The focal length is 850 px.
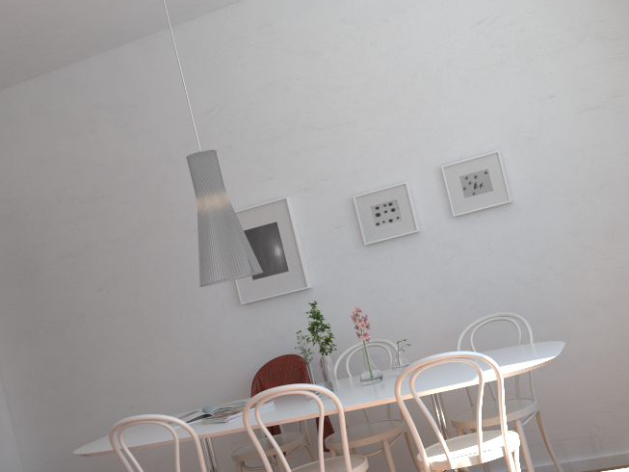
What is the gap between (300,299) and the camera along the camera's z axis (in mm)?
4834

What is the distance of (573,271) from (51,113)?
128 inches

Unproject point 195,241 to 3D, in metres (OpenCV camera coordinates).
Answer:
(-0.70, 0.03, 5.06)

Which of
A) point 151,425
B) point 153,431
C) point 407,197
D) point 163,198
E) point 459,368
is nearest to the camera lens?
point 459,368

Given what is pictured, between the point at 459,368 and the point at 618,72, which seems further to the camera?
the point at 618,72

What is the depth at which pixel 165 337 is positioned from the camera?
16.9 ft

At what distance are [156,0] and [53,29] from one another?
0.58 meters

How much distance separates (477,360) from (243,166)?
193 cm

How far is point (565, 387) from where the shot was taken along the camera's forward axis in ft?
14.2

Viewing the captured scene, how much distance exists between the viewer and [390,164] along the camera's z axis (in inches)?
182

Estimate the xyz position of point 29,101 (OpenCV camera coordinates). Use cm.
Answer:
(-176, -82, 544)

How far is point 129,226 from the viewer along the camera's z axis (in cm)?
522

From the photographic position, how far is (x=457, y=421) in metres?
3.75

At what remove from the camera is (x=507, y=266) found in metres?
4.41

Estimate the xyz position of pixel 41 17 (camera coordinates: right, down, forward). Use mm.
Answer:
(-1381, -1104, 4501)

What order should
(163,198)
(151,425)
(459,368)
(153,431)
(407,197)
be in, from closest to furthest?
(459,368), (153,431), (151,425), (407,197), (163,198)

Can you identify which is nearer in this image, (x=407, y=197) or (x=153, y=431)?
(x=153, y=431)

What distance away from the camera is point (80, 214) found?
534 cm

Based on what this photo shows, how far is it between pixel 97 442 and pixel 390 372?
1.44m

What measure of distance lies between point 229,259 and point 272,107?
54.0 inches

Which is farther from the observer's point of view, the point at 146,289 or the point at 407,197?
the point at 146,289

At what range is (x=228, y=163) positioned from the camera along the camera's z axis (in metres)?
4.97

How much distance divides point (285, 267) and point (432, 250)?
0.84 m
